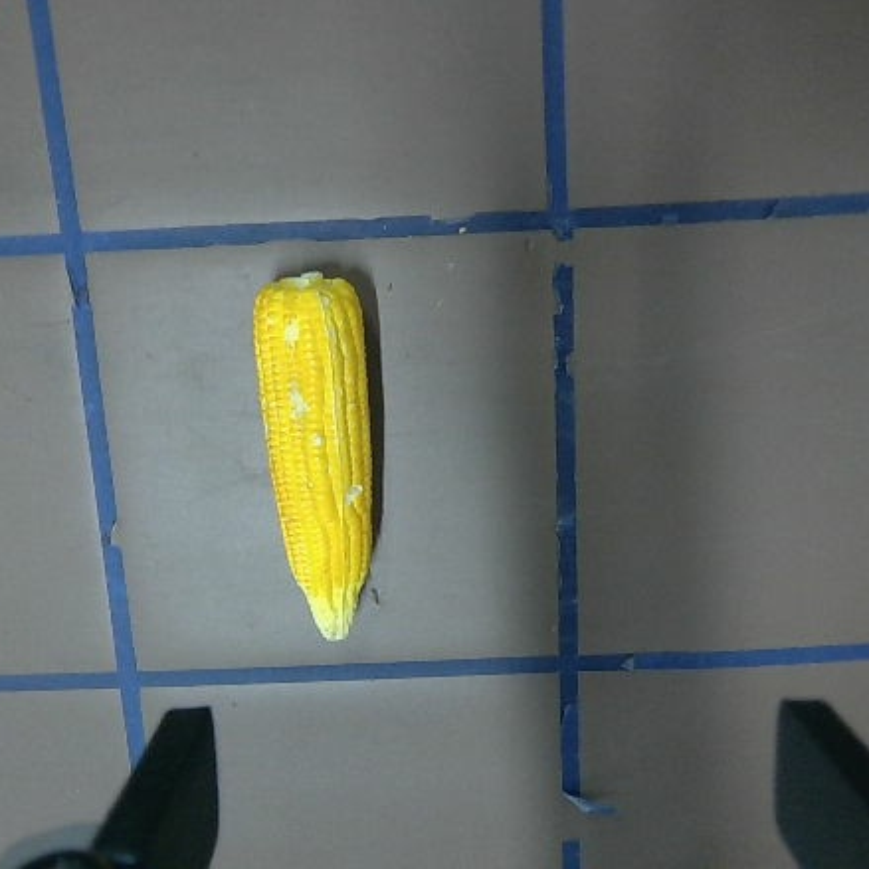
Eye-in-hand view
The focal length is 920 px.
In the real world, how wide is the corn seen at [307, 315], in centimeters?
4.8 cm
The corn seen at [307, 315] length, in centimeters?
18.1 cm
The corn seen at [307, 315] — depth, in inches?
16.2 in
